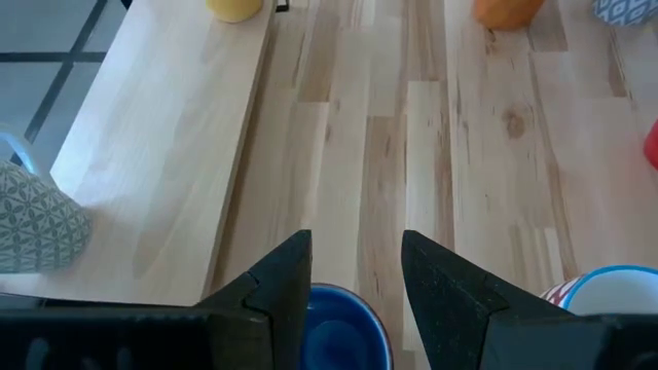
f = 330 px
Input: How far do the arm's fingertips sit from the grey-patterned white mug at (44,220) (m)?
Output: I'd put it at 0.268 m.
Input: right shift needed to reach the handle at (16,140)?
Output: no
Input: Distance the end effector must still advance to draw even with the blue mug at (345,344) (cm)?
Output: 11.0 cm more.
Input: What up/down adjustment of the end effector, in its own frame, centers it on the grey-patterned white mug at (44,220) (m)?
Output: Move the gripper 0.053 m down.
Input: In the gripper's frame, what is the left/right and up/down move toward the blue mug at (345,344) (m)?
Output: Move 0.001 m right and 0.153 m down.
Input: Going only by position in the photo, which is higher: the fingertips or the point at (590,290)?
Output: The fingertips are higher in the photo.
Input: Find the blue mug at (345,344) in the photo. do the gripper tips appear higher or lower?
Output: In the photo, the gripper tips appear higher than the blue mug at (345,344).
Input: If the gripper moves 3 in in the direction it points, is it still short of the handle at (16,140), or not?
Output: yes
